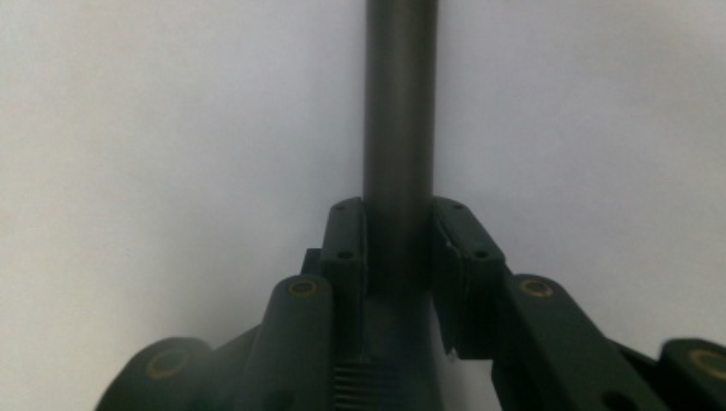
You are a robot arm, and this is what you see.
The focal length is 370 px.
Input: Which of the surface at [459, 28] and the surface at [410, 105] is at the front, depth-wise?
Output: surface at [410, 105]
Input: Checking: how far is the surface at [579, 228] from my camera right now (cm)? Leave out the unit.
Output: 10.3
Input: What's the z-distance of the surface at [372, 271] from the camera (cm)? Leave out the unit.
Output: 8.7
Input: Estimate the camera's range to the surface at [319, 137]. I need it in cm. Leave out the unit.
Output: 11.1
